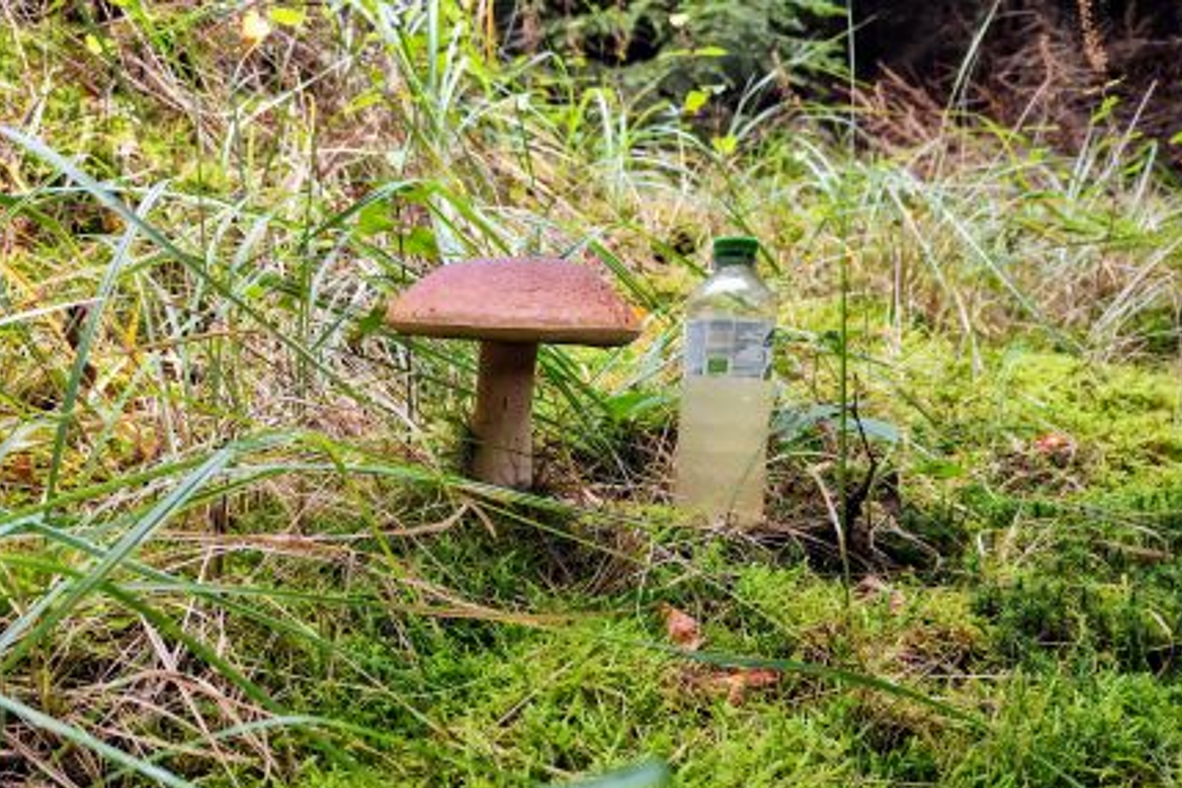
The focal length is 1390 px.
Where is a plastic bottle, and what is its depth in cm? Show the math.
Position in the image: (726, 389)
Opposite edges: (720, 519), (734, 238)
Size in the image = sqrt((734 - 720)^2 + (519 - 238)^2) = 281 px
Actual size: about 22.3 cm
Depth = focal length * actual size / size in the image = 1390 * 22.3 / 281 = 110.3 cm
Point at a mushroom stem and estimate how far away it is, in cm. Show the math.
Position in the image: (505, 414)
Opposite edges: (502, 486), (508, 345)
Size in the image = sqrt((508 - 502)^2 + (486 - 345)^2) = 141 px
Actual size: about 10.7 cm
Depth = focal length * actual size / size in the image = 1390 * 10.7 / 141 = 105.5 cm
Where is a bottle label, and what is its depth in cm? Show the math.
Position in the image: (728, 348)
Opposite edges: (684, 348), (770, 348)
Size in the image = 770 - 684 = 86 px
Actual size: about 6.7 cm
Depth = focal length * actual size / size in the image = 1390 * 6.7 / 86 = 108.3 cm
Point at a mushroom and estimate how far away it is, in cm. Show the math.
Position in the image: (513, 340)
Opposite edges: (472, 475), (535, 260)
Size in the image = sqrt((535 - 472)^2 + (475 - 260)^2) = 224 px
Actual size: about 15.6 cm
Depth = focal length * actual size / size in the image = 1390 * 15.6 / 224 = 96.8 cm
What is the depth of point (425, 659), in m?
0.867
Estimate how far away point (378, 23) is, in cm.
146.7
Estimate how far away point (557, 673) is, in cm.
85.2
